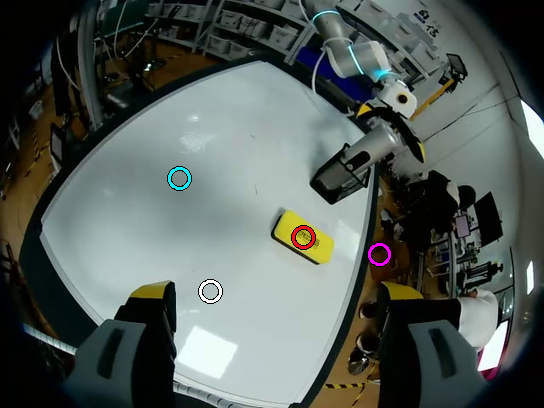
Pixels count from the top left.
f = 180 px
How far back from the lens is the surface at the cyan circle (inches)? About 10.2in.
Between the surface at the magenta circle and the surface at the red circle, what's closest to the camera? The surface at the red circle.
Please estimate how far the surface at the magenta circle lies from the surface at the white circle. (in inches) About 69.0in.
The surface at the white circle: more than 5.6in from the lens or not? Yes.
